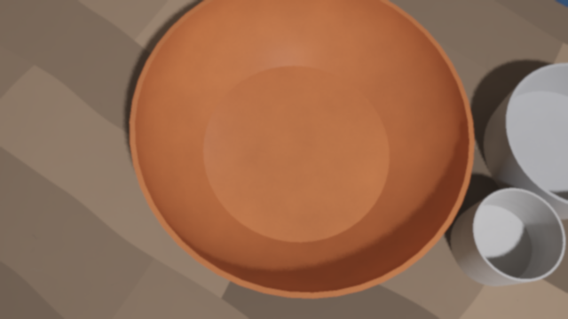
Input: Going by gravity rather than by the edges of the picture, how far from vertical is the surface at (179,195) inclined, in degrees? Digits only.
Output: 42
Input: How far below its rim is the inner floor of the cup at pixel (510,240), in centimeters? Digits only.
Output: 3
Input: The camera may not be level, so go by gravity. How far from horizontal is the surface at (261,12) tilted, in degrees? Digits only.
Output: 57
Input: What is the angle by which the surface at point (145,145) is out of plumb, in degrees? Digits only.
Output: 22
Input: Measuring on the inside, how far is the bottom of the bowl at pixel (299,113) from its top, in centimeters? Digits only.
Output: 4
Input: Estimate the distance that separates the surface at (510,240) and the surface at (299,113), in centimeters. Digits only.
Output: 14
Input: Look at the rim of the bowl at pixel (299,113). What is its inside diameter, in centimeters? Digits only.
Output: 17
